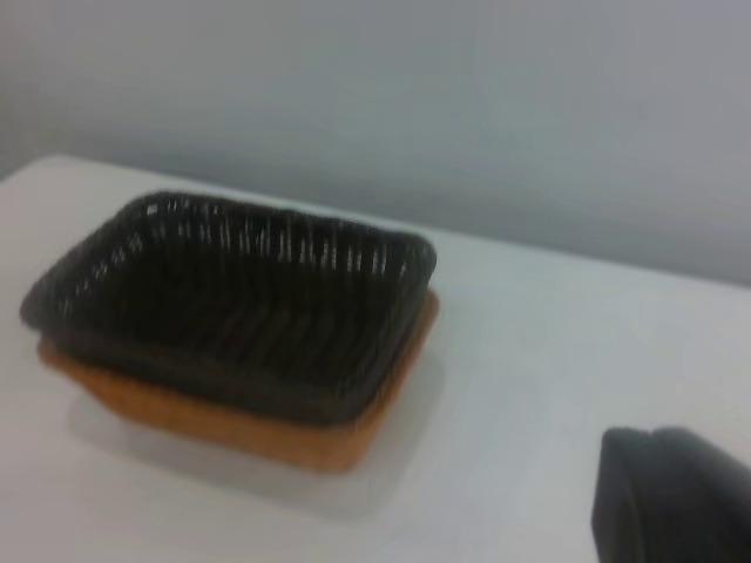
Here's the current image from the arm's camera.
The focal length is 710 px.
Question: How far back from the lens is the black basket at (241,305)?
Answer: 70.1cm

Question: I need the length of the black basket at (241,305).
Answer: 29.4cm

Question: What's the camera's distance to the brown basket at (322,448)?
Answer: 50.4cm

